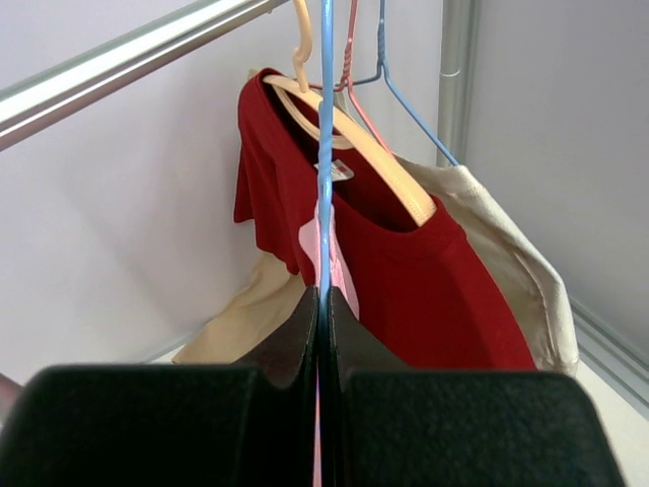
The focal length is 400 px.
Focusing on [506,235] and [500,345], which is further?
[506,235]

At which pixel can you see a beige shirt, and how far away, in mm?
(507,233), 283 mm

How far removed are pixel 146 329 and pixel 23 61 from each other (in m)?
0.436

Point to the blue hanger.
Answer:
(326, 152)

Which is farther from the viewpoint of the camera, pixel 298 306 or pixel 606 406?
pixel 606 406

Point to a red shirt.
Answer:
(427, 274)

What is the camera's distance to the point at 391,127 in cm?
69.0

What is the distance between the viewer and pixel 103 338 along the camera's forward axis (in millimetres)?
644

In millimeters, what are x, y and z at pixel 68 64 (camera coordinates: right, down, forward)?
(-120, -83, 180)

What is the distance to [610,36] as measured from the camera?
0.450 meters

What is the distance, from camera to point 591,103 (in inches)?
19.81

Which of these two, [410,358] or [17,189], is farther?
[17,189]

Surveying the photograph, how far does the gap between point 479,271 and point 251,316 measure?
56.7 cm

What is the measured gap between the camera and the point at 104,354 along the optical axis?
66.6cm

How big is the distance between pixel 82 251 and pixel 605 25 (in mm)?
709

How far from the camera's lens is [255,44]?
495 millimetres

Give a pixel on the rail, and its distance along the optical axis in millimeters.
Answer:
(122, 62), 189 millimeters

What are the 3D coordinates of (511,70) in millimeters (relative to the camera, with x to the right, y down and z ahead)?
(272, -262, 586)

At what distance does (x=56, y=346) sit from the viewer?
1.989ft

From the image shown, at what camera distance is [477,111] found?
68.7 centimetres

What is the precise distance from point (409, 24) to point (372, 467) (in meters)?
0.668
